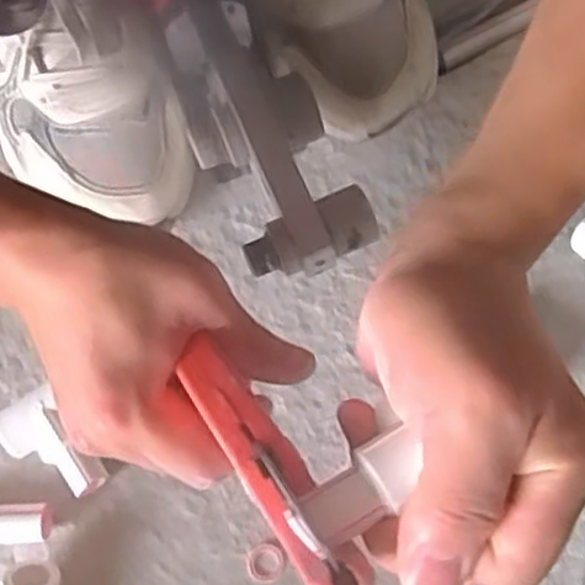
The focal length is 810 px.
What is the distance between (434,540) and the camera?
9.38 inches

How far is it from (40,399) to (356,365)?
184mm

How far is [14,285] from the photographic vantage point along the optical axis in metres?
0.357

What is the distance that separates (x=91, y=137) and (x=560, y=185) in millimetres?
309

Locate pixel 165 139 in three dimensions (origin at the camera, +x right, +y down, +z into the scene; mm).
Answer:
(-76, -93, 502)

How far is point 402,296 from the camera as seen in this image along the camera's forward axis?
25.8 cm

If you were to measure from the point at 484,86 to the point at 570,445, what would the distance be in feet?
1.190

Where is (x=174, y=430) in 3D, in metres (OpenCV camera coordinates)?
(-0.046, 0.054, 0.325)

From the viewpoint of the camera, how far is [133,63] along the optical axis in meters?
0.493

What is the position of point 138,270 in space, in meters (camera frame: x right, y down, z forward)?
(-0.061, -0.009, 0.331)

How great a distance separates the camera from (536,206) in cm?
27.6

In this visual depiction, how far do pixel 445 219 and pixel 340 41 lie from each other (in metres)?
0.262

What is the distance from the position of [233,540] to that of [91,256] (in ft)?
0.696

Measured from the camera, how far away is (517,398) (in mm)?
228

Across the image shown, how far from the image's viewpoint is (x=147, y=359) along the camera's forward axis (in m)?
0.323

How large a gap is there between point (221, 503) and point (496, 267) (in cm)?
27.2

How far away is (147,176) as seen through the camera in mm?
491

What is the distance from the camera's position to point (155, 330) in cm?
32.5
